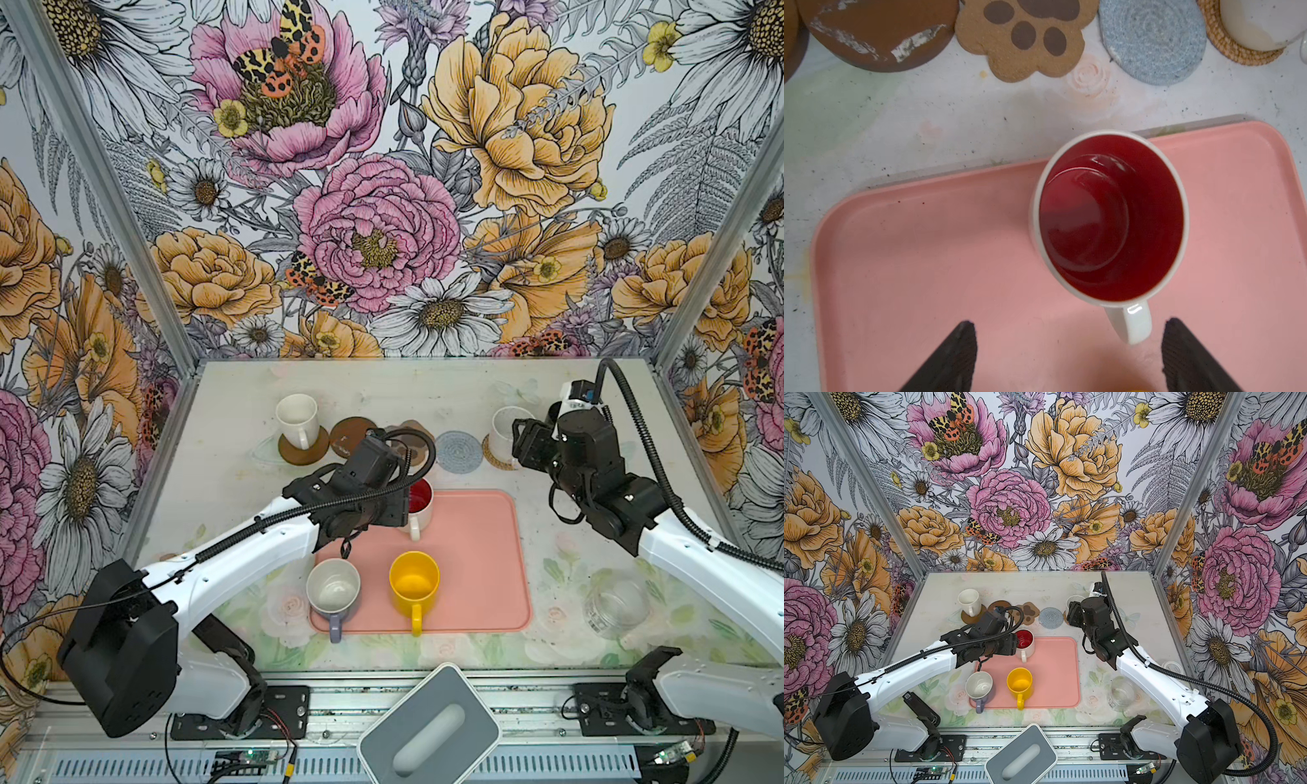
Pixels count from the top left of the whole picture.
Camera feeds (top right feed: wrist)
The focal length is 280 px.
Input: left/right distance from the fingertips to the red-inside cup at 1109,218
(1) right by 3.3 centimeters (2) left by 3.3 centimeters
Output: (1)
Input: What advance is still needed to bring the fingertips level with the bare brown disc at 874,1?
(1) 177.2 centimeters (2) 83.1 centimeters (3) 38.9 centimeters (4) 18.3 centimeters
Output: (4)
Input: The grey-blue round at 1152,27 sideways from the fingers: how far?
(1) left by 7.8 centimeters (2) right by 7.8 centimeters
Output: (2)
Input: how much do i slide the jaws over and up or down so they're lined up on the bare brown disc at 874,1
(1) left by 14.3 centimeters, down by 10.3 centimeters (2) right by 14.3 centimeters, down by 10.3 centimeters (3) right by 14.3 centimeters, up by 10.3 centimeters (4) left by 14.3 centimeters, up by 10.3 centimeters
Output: (4)
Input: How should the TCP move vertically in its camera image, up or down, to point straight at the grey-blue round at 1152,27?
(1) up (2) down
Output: (1)
